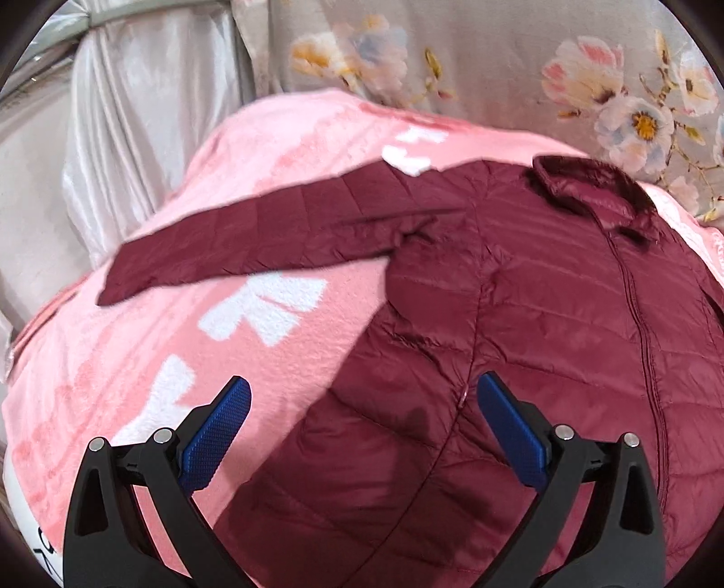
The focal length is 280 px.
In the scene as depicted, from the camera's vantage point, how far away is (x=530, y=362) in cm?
15.3

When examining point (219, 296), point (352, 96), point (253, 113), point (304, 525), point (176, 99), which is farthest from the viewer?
point (352, 96)

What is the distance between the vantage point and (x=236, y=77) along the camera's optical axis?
1.483 ft

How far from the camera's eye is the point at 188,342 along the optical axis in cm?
20.5

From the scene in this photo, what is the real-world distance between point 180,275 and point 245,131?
351mm

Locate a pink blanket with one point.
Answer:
[113, 385]

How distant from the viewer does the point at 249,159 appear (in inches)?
16.31

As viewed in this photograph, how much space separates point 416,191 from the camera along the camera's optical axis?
305 millimetres

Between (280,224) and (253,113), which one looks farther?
(253,113)

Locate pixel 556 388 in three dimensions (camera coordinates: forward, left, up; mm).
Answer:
(135, -122, -60)

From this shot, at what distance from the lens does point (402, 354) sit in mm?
173

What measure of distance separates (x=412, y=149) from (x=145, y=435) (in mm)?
529

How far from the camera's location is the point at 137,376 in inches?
7.08

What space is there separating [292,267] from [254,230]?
83 millimetres

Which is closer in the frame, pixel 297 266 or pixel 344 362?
pixel 344 362

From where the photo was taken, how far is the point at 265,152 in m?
0.413

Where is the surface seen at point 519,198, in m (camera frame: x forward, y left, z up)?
(0.300, -0.201, 0.120)

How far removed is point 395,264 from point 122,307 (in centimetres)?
31.8
